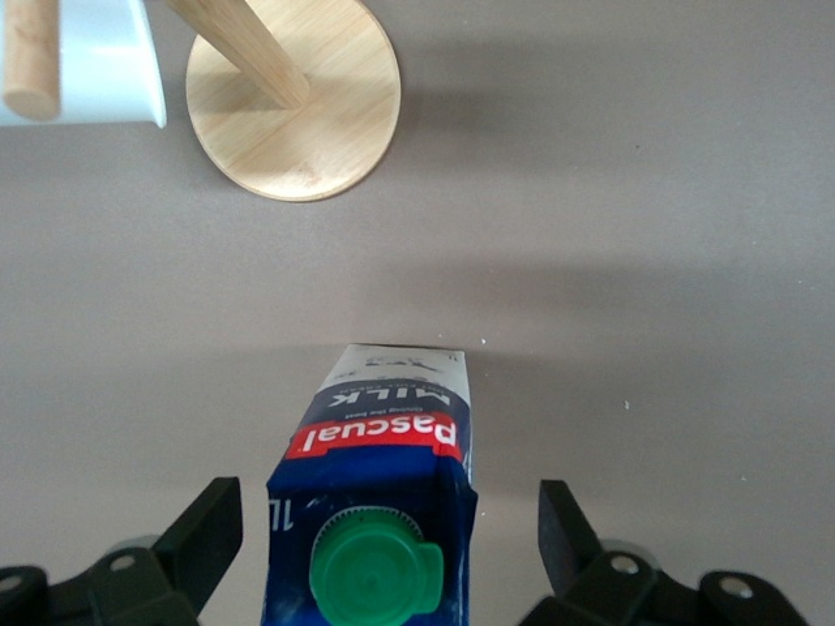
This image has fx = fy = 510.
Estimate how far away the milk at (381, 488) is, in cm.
14.8
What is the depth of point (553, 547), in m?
0.134
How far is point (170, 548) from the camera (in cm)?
11.4
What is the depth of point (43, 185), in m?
0.315
